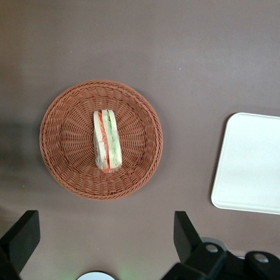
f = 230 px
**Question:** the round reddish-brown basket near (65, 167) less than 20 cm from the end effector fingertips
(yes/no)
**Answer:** No

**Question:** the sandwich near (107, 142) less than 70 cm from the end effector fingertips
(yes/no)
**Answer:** Yes

